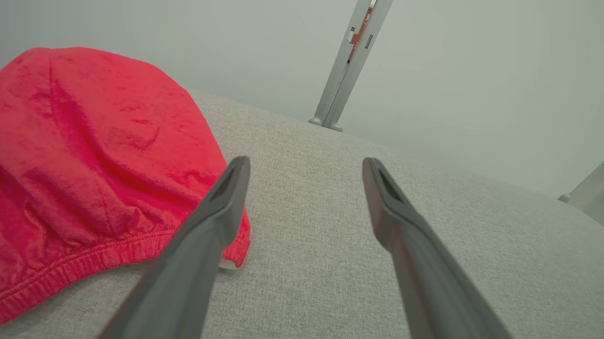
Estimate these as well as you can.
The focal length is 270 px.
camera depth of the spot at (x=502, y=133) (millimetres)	838
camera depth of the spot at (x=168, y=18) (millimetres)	619
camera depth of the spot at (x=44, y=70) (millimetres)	167
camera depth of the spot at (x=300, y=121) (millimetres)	460
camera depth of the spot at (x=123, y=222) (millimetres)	172
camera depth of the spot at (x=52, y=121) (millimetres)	166
